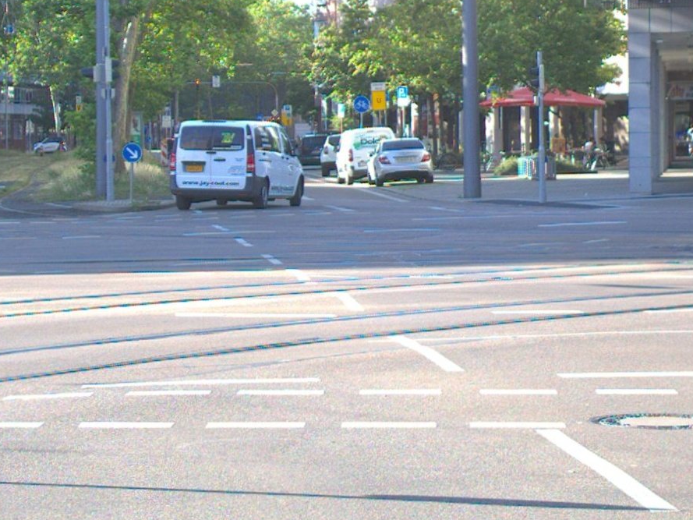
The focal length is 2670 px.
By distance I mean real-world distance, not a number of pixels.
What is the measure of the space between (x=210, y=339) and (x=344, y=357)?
2.05m

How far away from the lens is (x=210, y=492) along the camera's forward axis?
1184 centimetres

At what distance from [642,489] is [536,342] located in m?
8.05

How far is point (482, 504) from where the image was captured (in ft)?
37.3

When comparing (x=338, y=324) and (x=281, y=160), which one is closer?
(x=338, y=324)

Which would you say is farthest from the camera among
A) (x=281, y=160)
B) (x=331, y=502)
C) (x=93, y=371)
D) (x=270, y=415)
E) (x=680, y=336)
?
(x=281, y=160)

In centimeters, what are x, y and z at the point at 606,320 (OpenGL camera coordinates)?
(217, -50, -2227)

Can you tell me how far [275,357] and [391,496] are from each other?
7.43 m

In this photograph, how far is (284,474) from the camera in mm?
12338

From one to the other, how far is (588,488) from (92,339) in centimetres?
991

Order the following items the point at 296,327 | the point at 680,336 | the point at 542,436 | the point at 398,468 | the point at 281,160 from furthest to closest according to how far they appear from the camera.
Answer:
the point at 281,160 → the point at 296,327 → the point at 680,336 → the point at 542,436 → the point at 398,468

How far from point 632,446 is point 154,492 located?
2.90 m

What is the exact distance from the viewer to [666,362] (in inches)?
712

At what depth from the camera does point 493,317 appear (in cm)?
2266

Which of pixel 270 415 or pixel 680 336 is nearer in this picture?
pixel 270 415

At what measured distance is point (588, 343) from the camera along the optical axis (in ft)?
63.9

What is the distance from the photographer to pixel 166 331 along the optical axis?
2153cm

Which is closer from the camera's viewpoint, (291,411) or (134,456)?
(134,456)

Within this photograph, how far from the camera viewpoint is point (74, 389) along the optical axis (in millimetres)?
16908

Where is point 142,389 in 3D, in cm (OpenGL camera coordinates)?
(-126, -79, -1656)

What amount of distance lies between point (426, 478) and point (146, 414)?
10.3 feet

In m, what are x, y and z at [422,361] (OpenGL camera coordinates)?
(0.52, -0.69, -18.35)

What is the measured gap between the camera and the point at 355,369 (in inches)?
701
